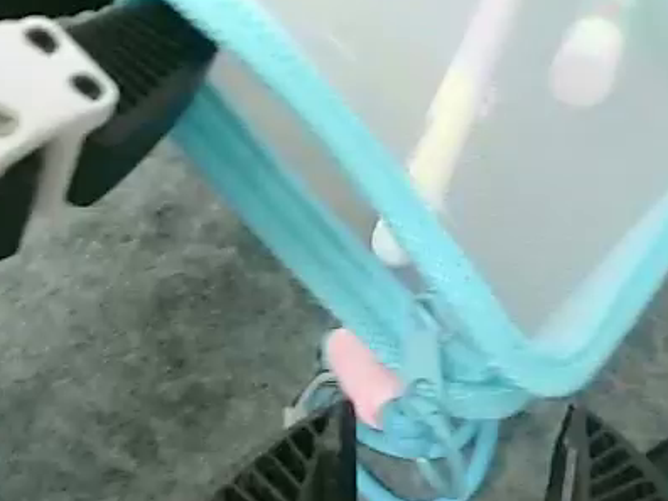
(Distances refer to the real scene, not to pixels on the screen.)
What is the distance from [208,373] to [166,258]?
0.041 m

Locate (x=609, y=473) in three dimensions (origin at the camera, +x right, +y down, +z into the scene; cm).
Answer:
(4.0, 3.2, 10.5)

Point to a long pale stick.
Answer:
[461,91]

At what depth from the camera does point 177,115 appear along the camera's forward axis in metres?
0.165

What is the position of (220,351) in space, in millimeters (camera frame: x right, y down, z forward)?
(-36, 32, 247)

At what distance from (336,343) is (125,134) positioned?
8.6cm

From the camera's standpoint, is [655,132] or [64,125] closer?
[64,125]

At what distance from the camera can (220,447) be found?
0.236 meters

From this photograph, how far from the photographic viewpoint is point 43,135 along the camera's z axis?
12.6 centimetres

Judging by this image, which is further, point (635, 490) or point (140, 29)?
point (140, 29)

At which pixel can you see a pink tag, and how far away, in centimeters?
(361,368), 20.0 centimeters

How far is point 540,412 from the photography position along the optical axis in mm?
240

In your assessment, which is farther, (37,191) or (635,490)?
(37,191)

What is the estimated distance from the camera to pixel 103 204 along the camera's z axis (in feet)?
0.871

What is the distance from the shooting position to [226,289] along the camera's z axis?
25.5 cm

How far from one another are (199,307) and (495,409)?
0.114 meters

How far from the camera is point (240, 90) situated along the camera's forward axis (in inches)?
7.16

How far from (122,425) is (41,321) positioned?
43mm

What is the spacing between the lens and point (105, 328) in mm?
250
